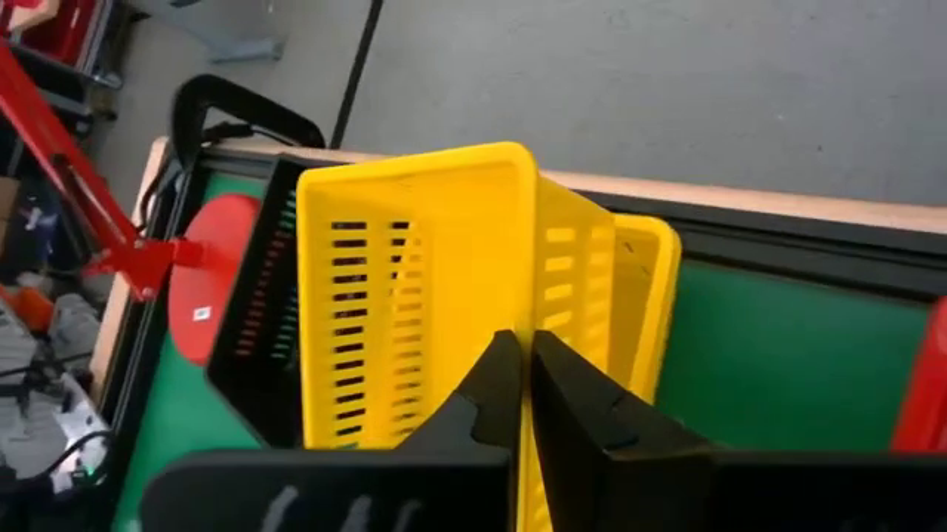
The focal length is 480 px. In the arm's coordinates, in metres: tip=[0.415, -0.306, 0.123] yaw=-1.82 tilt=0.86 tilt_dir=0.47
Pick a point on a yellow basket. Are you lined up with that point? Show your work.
Yellow basket: pixel (455, 250)
Where the gripper would land if lowered vertically: (630, 362)
Error right in the picture ~ -0.048 m
Error up in the picture ~ 0.040 m
Picture right, in the arm's axes = (cos(yaw), sin(yaw)) = (cos(-1.82), sin(-1.82)) = (-0.247, -0.969)
Picture up, in the arm's axes = (-sin(yaw), cos(yaw)) = (0.969, -0.247)
Move = error right * picture right + error up * picture up = -0.048 * (-0.247, -0.969) + 0.040 * (0.969, -0.247) = (0.051, 0.037) m
Target = tip + move = (0.415, -0.306) + (0.051, 0.037) = (0.466, -0.269) m
Distance to move = sqrt(0.051**2 + 0.037**2) = 0.063 m
Lined up (within 0.02 m)? 0.063 >= 0.02, so no
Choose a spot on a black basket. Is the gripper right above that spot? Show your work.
Black basket: pixel (255, 356)
Where the gripper would land if lowered vertically: (630, 362)
Error right in the picture ~ -0.244 m
Error up in the picture ~ 0.011 m
Picture right, in the arm's axes = (cos(yaw), sin(yaw)) = (cos(-1.82), sin(-1.82)) = (-0.247, -0.969)
Picture up, in the arm's axes = (-sin(yaw), cos(yaw)) = (0.969, -0.247)
Move = error right * picture right + error up * picture up = -0.244 * (-0.247, -0.969) + 0.011 * (0.969, -0.247) = (0.071, 0.234) m
Target = tip + move = (0.415, -0.306) + (0.071, 0.234) = (0.486, -0.072) m
Distance to move = sqrt(0.071**2 + 0.234**2) = 0.245 m
Lined up (within 0.02 m)? 0.245 >= 0.02, so no
